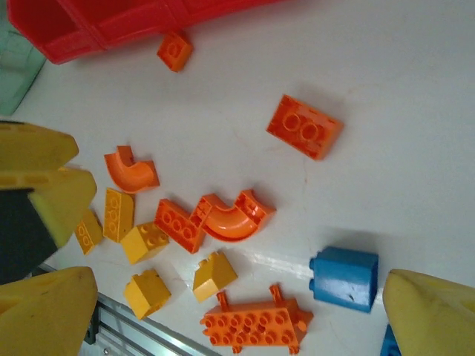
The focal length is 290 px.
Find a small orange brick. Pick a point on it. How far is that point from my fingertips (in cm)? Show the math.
Where the fingertips would meet: at (240, 282), depth ≈ 9.4 cm
Small orange brick: at (175, 50), depth ≈ 29.3 cm
Forward = object depth − fingertip depth = 29.3 − 9.4 = 19.9 cm
Right of the fingertips ≈ -6.2 cm
Down from the fingertips ≈ -16.3 cm
Straight-line distance = √(forward² + right² + down²) = √(19.9² + (-6.2)² + (-16.3)²) = 26.5 cm
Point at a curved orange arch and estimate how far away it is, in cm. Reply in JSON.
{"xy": [134, 177], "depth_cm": 34.1}
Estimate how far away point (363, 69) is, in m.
0.21
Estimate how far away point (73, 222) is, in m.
0.15
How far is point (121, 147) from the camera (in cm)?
35.1
